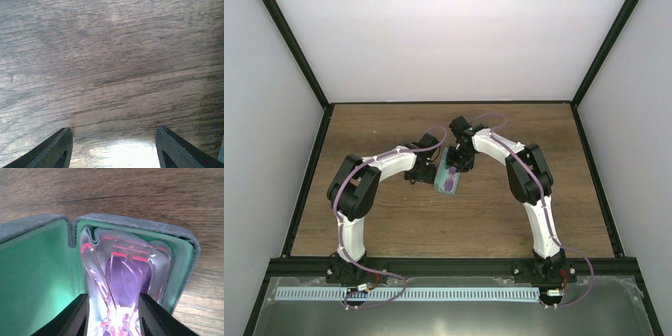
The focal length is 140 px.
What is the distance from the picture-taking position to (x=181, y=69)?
0.086 m

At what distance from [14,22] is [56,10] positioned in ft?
0.092

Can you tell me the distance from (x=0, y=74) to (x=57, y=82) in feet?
0.131

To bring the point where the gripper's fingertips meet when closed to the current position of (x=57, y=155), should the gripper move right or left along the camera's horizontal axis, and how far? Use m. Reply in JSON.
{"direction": "left", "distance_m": 0.030}

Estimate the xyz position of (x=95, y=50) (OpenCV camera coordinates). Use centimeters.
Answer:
(-1.2, -2.2, 8.6)

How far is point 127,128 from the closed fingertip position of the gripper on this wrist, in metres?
0.011

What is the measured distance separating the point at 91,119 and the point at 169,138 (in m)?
0.051

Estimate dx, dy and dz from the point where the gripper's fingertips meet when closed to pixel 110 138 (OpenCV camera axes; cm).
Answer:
(-0.3, 0.4, 0.4)

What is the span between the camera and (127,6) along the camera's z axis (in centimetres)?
8.0

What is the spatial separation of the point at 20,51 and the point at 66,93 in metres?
0.040

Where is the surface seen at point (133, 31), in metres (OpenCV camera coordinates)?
(0.012, -0.033, 0.083)

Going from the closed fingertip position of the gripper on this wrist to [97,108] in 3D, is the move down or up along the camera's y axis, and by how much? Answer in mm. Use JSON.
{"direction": "up", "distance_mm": 18}

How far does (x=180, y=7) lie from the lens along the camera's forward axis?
79mm

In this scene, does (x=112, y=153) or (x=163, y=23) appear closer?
(x=163, y=23)

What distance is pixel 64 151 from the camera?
0.268 feet

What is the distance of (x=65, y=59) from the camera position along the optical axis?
0.089m

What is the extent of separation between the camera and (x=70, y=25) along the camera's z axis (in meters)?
0.084

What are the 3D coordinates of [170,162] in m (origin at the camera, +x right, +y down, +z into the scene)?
(0.033, 0.045, 0.078)

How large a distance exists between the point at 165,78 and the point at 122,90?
0.095ft

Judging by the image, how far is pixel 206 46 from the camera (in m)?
0.083

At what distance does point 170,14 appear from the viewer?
80mm

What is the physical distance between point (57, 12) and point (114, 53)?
0.043 meters

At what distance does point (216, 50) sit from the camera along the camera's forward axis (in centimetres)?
8.3

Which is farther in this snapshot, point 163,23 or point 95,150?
point 95,150
